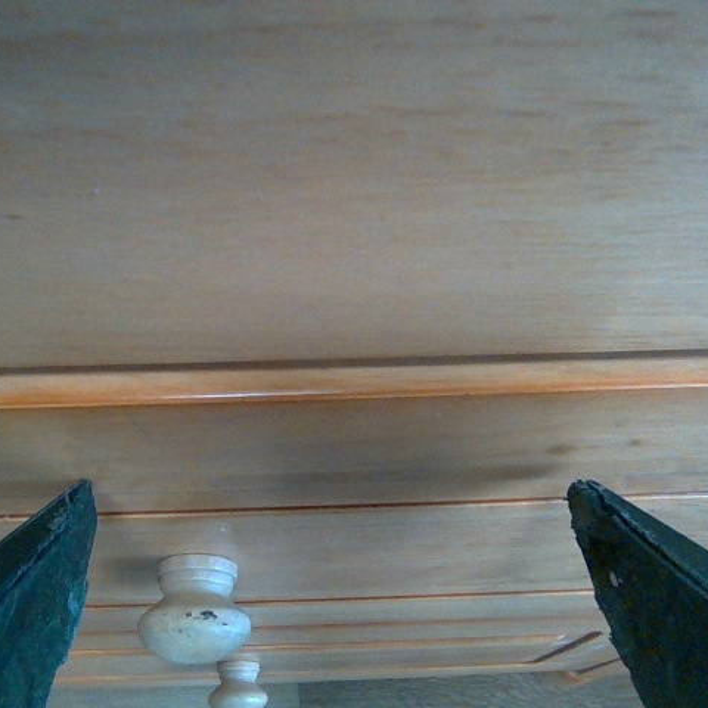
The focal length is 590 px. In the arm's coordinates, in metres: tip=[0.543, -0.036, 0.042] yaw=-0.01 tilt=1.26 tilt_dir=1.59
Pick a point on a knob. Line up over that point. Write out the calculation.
Knob: pixel (193, 606)
Going straight down, the gripper lands at: (321, 492)
Error right in the image ≈ -0.027 m
Error up in the image ≈ -0.007 m
Image right, in the arm's axes = (cos(yaw), sin(yaw)) = (cos(-0.01), sin(-0.01)) = (1.000, -0.010)
Image up, in the arm's axes = (-sin(yaw), cos(yaw)) = (0.010, 1.000)
Move = error right × image right + error up × image up = -0.027 × (1.000, -0.010) + (-0.007) × (0.010, 1.000) = (-0.027, -0.007) m
Target = tip + move = (0.543, -0.036) + (-0.027, -0.007) = (0.516, -0.043) m
Length of the move = √((-0.027)² + (-0.007)²) = 0.028 m
Lined up before moving (within 0.02 m)? 0.028 ≥ 0.02, so no
